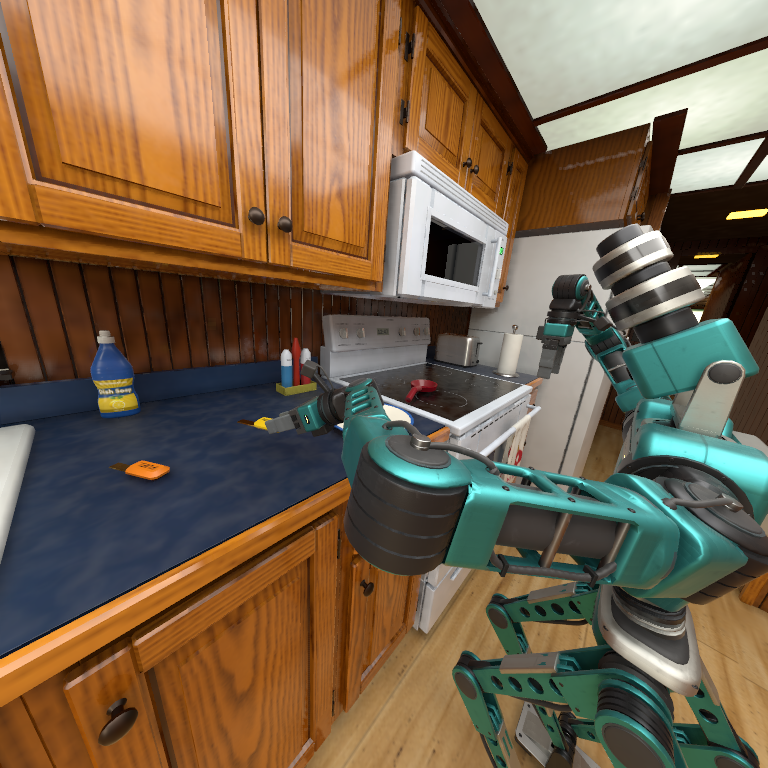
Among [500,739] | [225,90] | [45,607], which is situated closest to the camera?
[45,607]

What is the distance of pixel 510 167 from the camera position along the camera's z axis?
4.444 feet

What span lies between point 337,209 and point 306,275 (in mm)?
192

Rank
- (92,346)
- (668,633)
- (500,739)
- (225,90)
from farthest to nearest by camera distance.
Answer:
(92,346), (500,739), (225,90), (668,633)

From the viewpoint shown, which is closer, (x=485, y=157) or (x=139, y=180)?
(x=139, y=180)

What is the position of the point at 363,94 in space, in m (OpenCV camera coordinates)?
(-0.052, -0.737, 0.686)

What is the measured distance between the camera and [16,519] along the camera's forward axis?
38.9cm

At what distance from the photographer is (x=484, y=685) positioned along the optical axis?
0.620 metres

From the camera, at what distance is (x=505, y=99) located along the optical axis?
1.091 metres

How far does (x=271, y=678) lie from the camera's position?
50.7cm

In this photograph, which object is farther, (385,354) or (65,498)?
(385,354)

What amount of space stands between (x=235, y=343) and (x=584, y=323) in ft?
3.690

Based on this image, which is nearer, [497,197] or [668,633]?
[668,633]

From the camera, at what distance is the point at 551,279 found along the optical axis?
151.3 centimetres

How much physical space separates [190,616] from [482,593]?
132.1 cm

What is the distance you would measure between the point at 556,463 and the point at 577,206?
1.420 metres

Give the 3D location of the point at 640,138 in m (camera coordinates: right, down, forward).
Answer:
(1.144, -1.095, 1.201)

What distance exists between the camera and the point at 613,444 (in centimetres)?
290.2

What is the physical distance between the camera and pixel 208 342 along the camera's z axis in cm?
92.5

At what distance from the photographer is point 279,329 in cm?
109.9

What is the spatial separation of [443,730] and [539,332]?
1.234 m

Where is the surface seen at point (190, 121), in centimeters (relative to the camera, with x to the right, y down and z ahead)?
(-33.6, -45.6, 46.8)

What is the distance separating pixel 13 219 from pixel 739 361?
3.195ft
